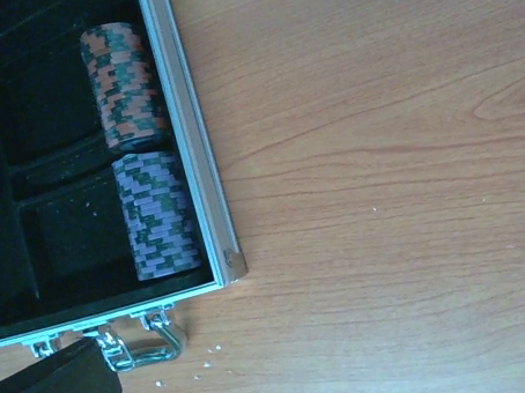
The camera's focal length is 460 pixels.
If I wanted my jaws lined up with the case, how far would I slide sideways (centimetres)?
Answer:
left: 20.4
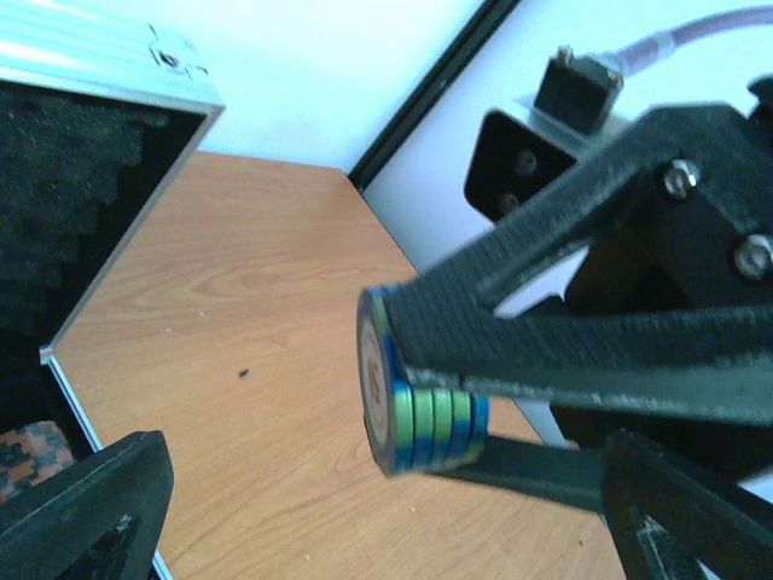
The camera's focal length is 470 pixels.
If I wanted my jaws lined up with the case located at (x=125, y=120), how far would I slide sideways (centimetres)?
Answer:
left: 8.7
